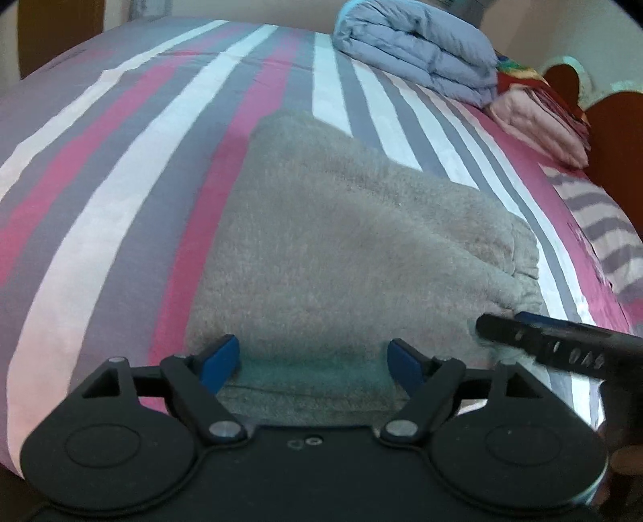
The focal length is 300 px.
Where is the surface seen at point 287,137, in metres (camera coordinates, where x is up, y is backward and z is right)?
(0.102, -0.206, -0.018)

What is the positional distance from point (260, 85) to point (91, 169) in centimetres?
30.4

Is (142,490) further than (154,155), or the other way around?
(154,155)

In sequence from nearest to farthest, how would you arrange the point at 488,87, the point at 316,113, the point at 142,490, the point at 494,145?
the point at 142,490 → the point at 316,113 → the point at 494,145 → the point at 488,87

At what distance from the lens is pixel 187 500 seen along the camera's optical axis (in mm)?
38

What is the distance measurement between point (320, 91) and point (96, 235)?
0.420m

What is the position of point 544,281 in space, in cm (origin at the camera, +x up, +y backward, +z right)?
(-1.1, -31.0, 31.6)

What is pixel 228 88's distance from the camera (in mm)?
371

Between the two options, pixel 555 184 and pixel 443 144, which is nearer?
pixel 443 144

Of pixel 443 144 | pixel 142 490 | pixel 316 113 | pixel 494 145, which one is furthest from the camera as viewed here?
pixel 494 145

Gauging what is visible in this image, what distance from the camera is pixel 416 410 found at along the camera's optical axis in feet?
0.211

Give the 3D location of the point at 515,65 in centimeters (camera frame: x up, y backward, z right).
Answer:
(72.9, -65.4, 71.4)

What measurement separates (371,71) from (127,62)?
1.909ft

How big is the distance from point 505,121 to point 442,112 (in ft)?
1.296

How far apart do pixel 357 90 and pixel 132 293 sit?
52.4 cm

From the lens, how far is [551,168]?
0.658m

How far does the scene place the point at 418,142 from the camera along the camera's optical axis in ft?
1.352

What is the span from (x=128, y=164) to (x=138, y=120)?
0.341ft

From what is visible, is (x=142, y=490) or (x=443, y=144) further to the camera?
(x=443, y=144)

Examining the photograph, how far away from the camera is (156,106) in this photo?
1.006ft

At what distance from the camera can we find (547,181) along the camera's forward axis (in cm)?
59.6

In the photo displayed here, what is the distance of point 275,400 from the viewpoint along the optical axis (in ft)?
0.464

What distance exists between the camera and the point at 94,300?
0.153m
